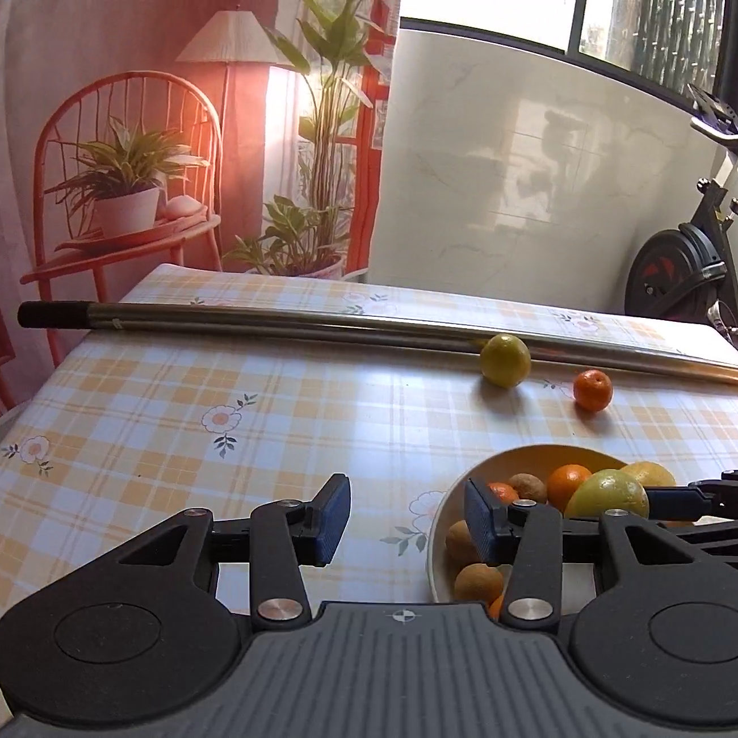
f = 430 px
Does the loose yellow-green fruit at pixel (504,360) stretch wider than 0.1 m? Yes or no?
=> no
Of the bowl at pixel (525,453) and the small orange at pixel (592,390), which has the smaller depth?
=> It's the bowl.
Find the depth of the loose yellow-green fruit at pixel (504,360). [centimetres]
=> Roughly 36.7 cm.
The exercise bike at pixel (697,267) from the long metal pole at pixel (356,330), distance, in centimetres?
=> I'd say 118.1 cm.
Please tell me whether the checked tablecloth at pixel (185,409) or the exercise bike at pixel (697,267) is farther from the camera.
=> The more distant is the exercise bike.
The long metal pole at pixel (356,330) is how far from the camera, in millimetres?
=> It's about 399 mm away.
